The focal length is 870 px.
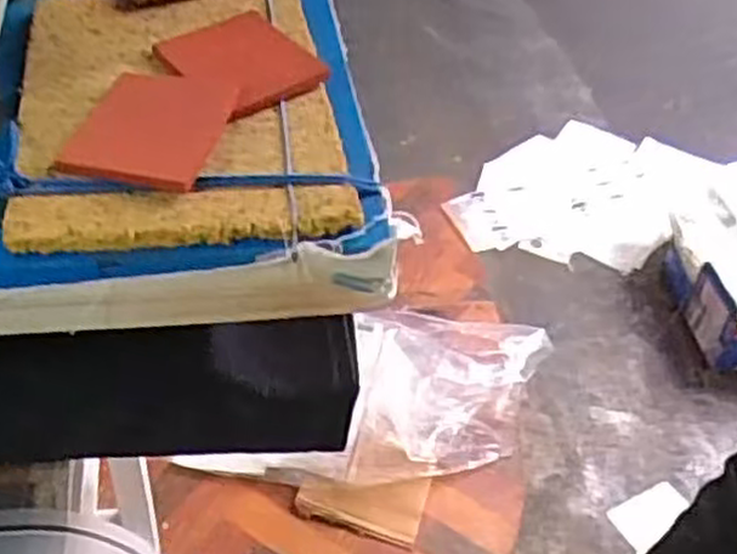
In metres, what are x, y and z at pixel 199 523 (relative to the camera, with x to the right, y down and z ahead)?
(-0.285, 0.416, 1.442)

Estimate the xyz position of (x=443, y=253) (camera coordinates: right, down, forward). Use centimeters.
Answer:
(17.3, -5.4, 202.5)

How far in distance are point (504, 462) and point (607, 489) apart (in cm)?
19.6

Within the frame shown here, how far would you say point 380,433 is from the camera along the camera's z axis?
155.8 cm

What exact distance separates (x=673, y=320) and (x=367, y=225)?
1.643 metres

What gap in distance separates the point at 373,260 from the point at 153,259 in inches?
4.55

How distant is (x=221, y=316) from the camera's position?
47.6 centimetres

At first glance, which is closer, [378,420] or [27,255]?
[27,255]

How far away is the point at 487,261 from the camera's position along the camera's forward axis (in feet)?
6.700

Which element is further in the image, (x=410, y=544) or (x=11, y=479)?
(x=410, y=544)

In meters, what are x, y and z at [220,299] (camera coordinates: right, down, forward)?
(-0.080, 0.012, 0.466)

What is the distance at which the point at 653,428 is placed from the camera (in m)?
1.736

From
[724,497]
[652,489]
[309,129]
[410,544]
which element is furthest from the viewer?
[652,489]

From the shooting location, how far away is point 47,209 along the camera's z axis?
0.443 meters

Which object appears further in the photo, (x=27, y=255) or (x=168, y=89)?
(x=168, y=89)

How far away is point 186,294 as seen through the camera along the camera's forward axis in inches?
18.06

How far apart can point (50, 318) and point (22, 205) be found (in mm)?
62

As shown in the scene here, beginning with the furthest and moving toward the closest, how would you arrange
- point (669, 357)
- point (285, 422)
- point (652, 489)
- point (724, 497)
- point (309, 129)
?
point (669, 357) > point (652, 489) > point (285, 422) > point (309, 129) > point (724, 497)

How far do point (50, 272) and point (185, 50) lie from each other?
18.8 centimetres

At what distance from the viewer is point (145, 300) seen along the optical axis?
0.457 metres

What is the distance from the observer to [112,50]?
0.556 meters

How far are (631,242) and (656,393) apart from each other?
43.5cm

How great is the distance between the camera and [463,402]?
1590 millimetres
